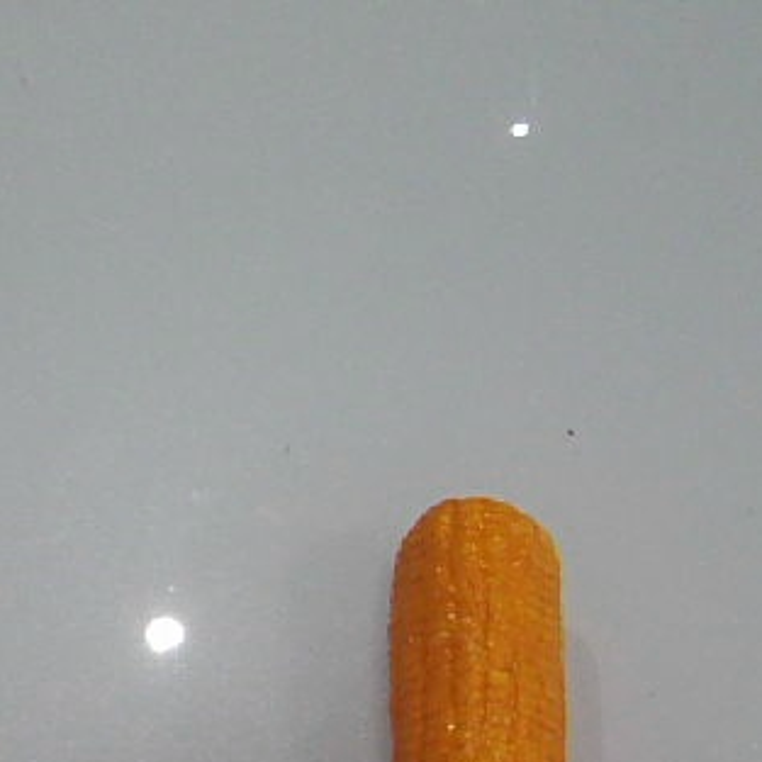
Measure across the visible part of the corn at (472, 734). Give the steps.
Real span ≈ 4.5 cm
Opposite edges: (393, 737), (564, 732)
Apparent span = √((564 − 393)² + (737 − 732)²) = 171 px
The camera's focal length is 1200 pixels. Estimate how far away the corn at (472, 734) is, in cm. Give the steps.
Depth = focal length × real span ÷ apparent span = 1200 × 4.5 ÷ 171 = 31.6 cm
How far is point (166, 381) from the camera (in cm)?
45.6
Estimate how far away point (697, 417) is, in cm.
41.1
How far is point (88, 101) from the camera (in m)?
0.563
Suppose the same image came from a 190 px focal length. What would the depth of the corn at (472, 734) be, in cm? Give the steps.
Depth = focal length × real span ÷ apparent span = 190 × 4.5 ÷ 171 = 5.0 cm
